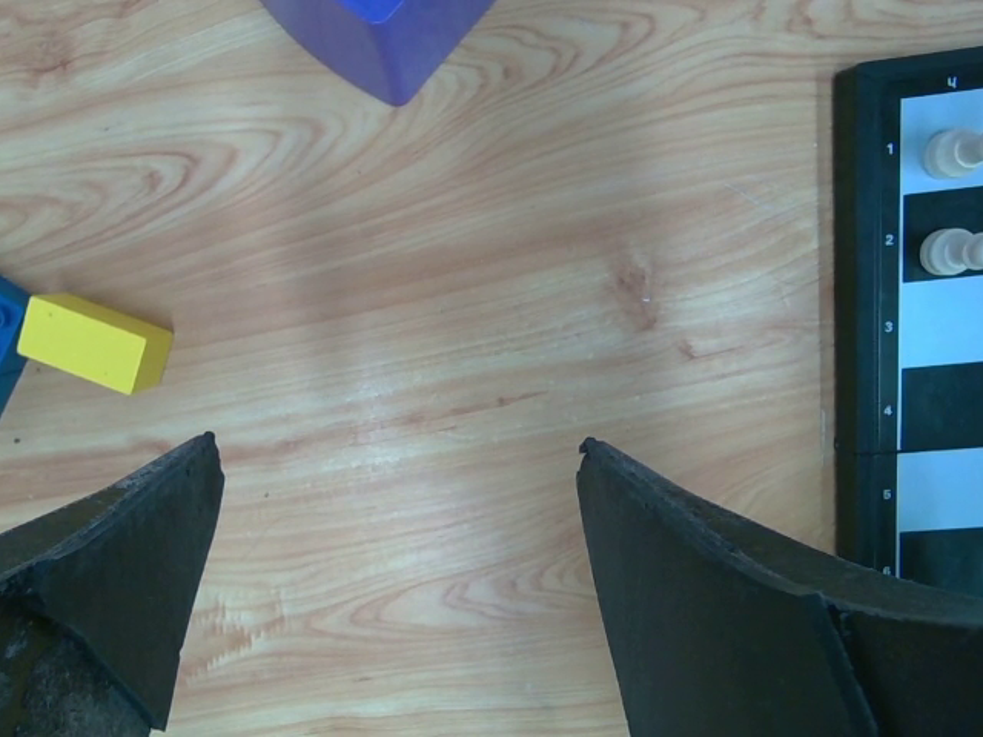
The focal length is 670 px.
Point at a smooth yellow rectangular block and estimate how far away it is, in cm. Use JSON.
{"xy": [83, 338], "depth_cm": 25.9}
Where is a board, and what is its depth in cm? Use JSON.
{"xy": [937, 333], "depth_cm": 24.2}
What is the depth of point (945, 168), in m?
0.226
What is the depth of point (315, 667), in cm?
30.3
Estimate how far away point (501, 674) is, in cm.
29.6
